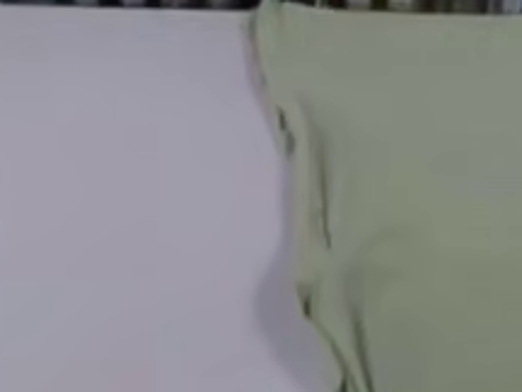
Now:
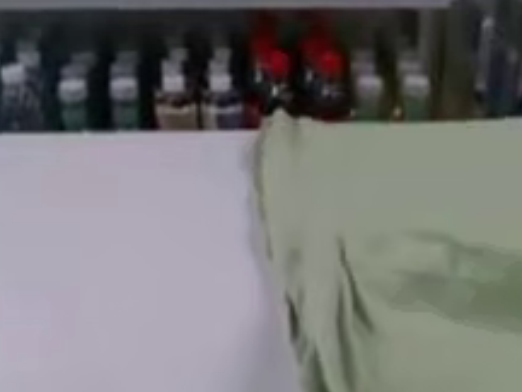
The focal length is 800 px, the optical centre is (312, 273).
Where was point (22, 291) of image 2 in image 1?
[51, 110]
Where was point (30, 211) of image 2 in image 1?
[55, 61]
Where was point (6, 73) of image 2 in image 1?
out of view
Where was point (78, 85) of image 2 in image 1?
out of view
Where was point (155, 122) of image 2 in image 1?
hidden
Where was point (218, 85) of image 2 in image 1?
out of view
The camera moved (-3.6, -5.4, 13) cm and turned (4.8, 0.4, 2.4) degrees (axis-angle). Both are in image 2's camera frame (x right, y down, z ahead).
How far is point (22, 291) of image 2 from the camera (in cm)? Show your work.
In image 1: (51, 110)
Lens distortion: small
Without the rotation = (51, 110) rotated by (-4.8, -0.4, -2.4) degrees = (43, 189)
Shift in y = 189 - 291 = -102 px
Pixels from centre = 189 - 273 = -84 px
Depth = (focal length * move down - pixels from centre * move ahead) / shift = (800 * (-5.4) - (-84) * 13) / (-102) = (-4320 - (-1092)) / (-102) = -3228 / (-102) = 31.6 cm
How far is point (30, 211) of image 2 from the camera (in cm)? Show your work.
In image 1: (55, 61)
Lens distortion: small
Without the rotation = (55, 61) rotated by (-4.8, -0.4, -2.4) degrees = (46, 142)
Shift in y = 142 - 211 = -69 px
Pixels from centre = 142 - 273 = -131 px
Depth = (focal length * move down - pixels from centre * move ahead) / shift = (800 * (-5.4) - (-131) * 13) / (-69) = (-4320 - (-1703)) / (-69) = -2617 / (-69) = 37.9 cm
